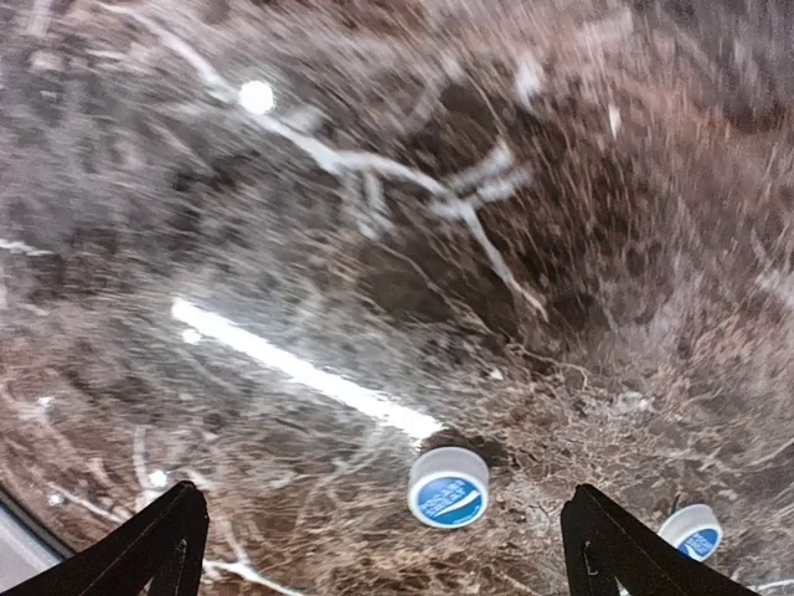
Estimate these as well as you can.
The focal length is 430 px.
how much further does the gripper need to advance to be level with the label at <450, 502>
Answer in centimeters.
3.5
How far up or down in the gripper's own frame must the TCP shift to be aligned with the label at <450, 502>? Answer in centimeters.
4.2 down
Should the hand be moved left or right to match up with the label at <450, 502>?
right
